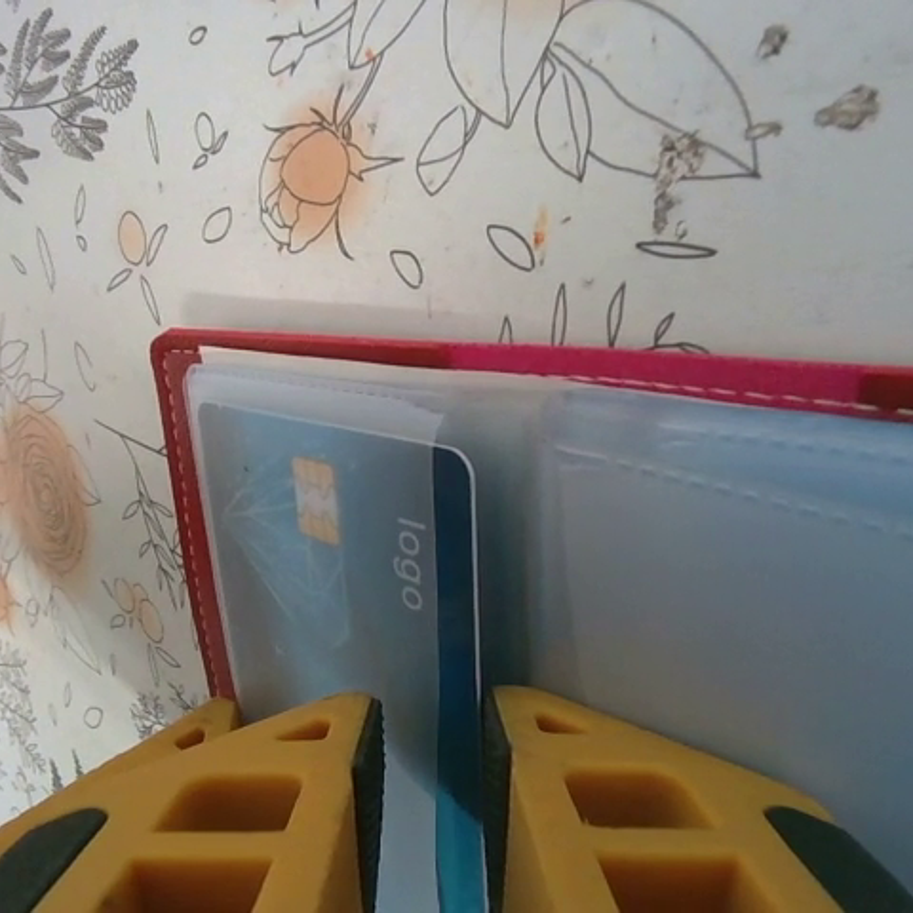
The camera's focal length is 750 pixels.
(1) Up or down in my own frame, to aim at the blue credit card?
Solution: up
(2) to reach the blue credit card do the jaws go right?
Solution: no
